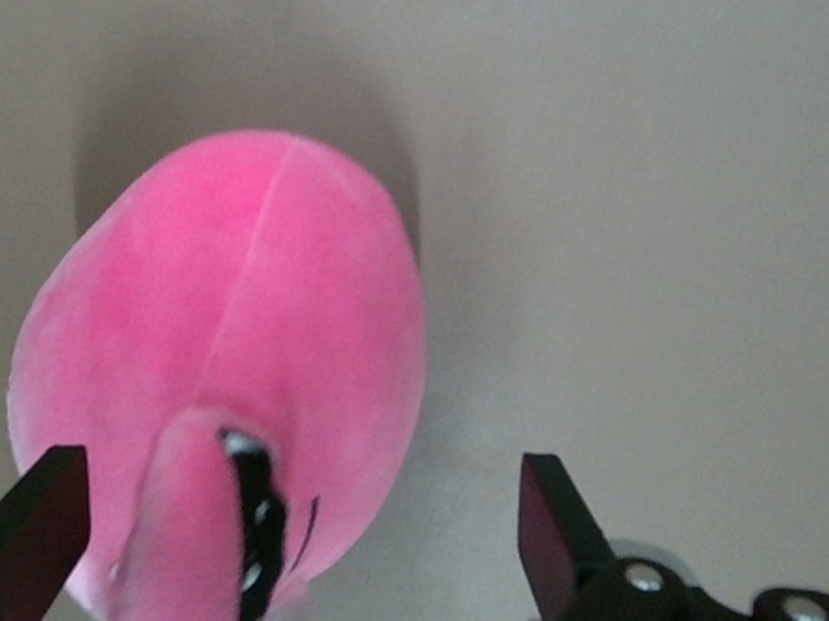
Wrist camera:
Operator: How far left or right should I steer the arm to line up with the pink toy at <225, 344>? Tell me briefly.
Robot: 0.9 inches left, roughly.
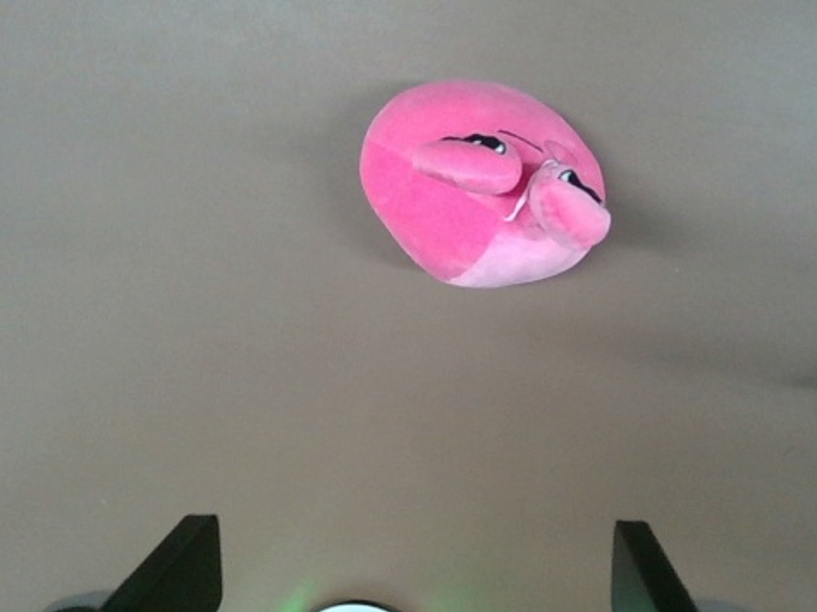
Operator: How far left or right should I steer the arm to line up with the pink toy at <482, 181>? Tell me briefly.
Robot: 0.9 inches right, roughly.
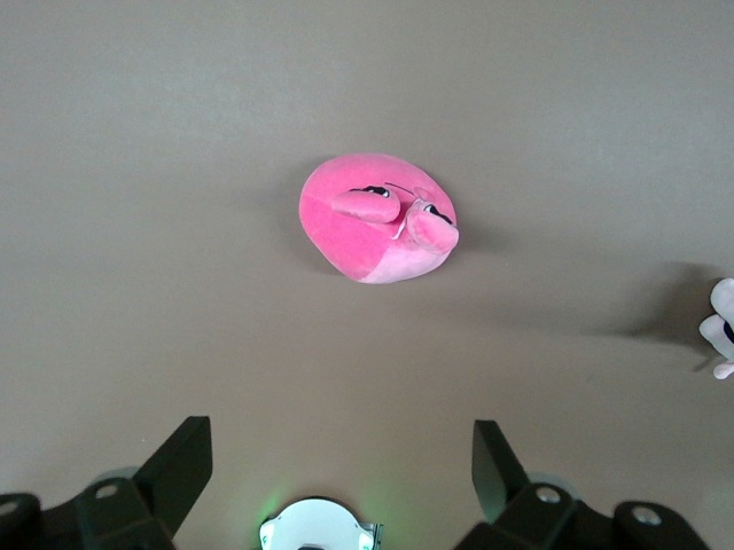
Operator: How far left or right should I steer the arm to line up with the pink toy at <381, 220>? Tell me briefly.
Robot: 0.8 inches right, roughly.
